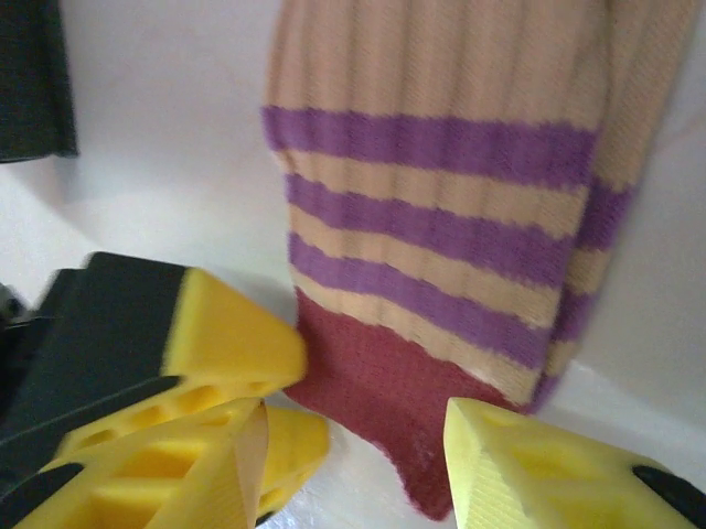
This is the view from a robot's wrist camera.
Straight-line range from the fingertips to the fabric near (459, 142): 2.5 inches.
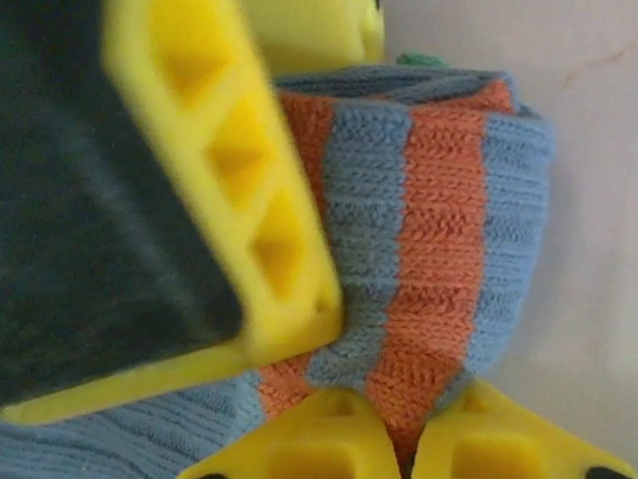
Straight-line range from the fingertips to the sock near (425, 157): 1.8 inches.
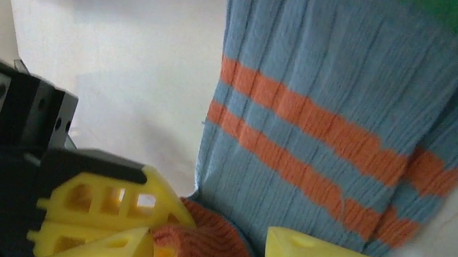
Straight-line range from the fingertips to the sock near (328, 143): 1.9 inches.
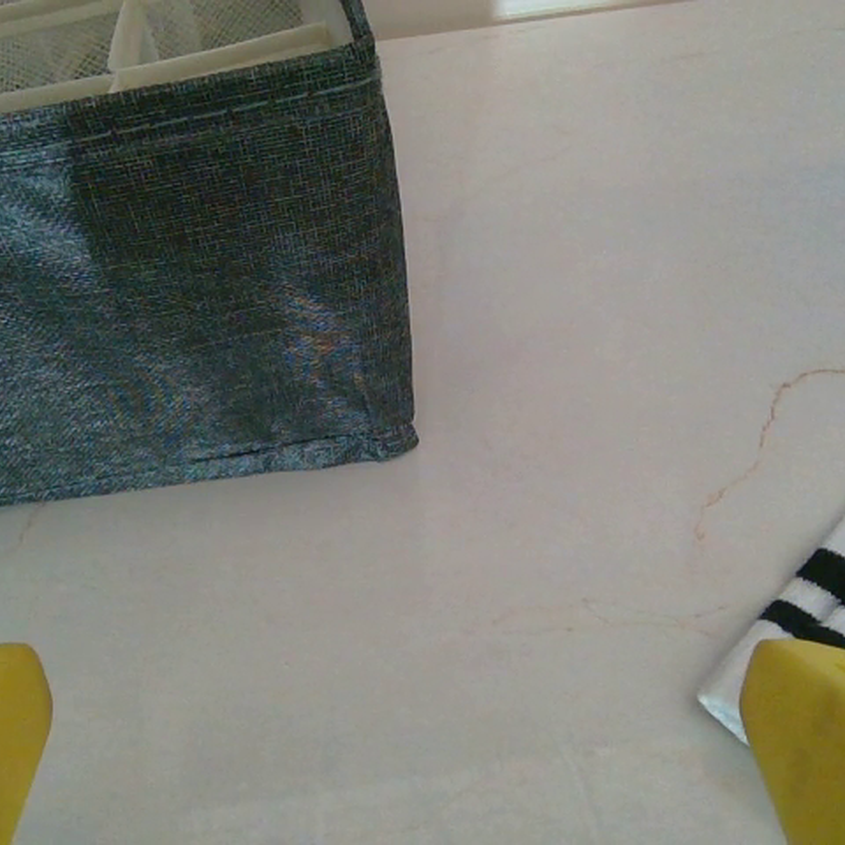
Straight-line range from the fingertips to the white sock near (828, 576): 4.8 inches.
